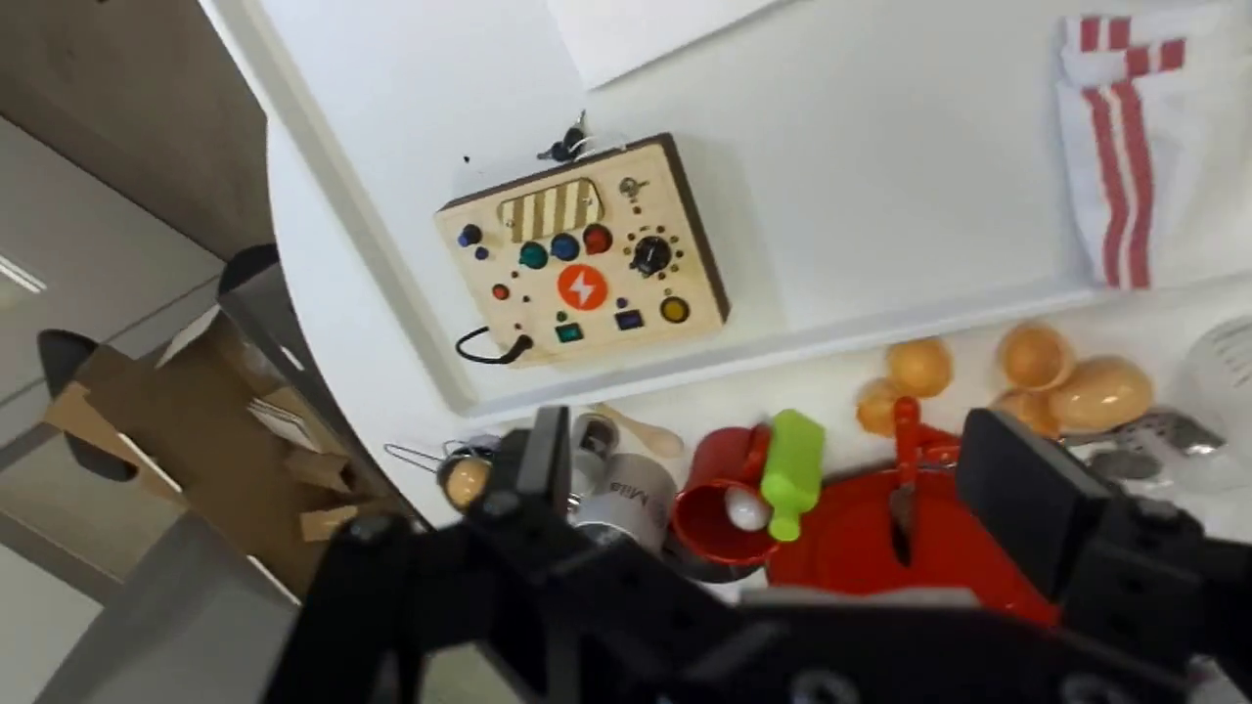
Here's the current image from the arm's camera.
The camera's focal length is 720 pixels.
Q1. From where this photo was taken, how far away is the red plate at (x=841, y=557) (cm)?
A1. 55.8 cm

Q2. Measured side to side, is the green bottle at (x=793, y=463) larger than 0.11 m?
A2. no

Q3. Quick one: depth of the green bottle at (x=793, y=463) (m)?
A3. 0.542 m

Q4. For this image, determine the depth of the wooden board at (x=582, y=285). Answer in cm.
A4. 55.3 cm

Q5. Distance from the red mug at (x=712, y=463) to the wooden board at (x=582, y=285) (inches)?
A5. 7.1 in

